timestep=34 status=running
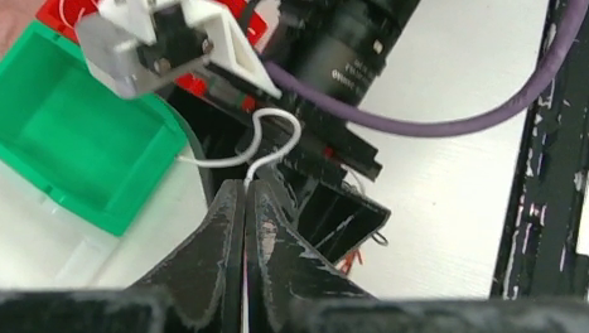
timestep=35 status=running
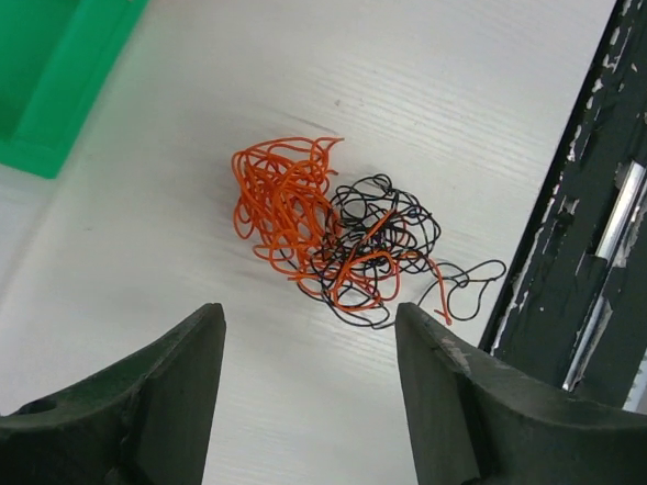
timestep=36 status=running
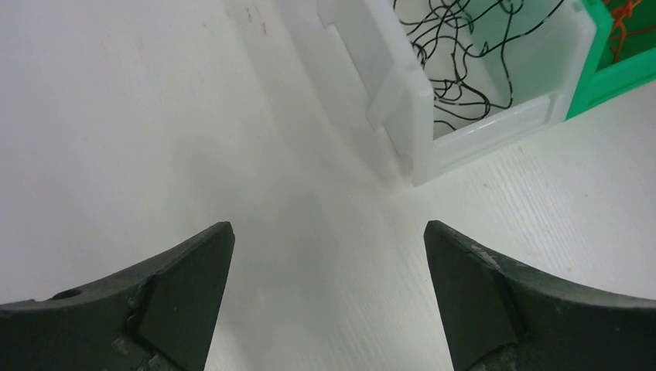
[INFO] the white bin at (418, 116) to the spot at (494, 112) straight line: 10.9cm
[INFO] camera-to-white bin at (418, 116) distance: 18.0cm
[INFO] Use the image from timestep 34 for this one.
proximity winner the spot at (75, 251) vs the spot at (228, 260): the spot at (228, 260)
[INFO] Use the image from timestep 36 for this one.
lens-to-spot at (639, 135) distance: 27.2cm
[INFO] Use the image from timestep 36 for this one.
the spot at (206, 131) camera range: 23.3cm
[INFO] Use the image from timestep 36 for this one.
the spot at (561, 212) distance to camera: 25.1cm
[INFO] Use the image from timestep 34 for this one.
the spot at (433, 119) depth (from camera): 50.6cm
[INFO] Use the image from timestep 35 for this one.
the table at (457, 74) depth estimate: 30.9cm
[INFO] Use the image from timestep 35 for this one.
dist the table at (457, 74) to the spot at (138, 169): 21.1cm
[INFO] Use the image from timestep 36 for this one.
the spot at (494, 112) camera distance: 25.4cm
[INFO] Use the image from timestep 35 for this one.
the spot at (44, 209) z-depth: 28.1cm
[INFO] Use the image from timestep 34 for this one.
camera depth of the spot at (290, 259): 9.2cm
